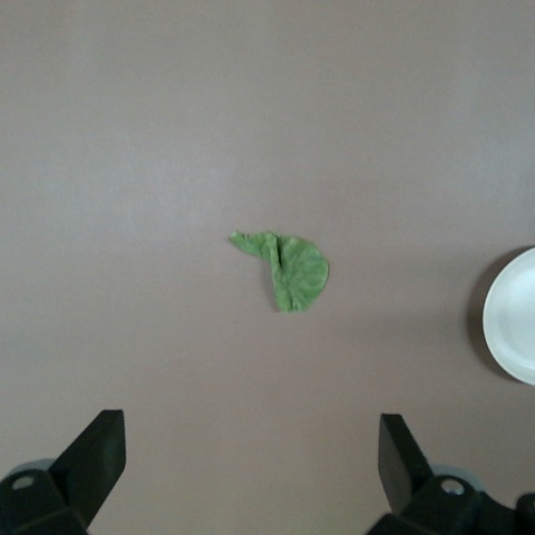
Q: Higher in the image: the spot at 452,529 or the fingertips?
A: the fingertips
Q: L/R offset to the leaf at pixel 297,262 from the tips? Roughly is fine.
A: right: 3 centimetres
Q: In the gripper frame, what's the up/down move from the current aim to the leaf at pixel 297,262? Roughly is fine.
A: up: 4 centimetres
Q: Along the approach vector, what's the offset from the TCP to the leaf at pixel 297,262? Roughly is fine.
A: around 44 centimetres
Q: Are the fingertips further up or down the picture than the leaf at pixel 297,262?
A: down
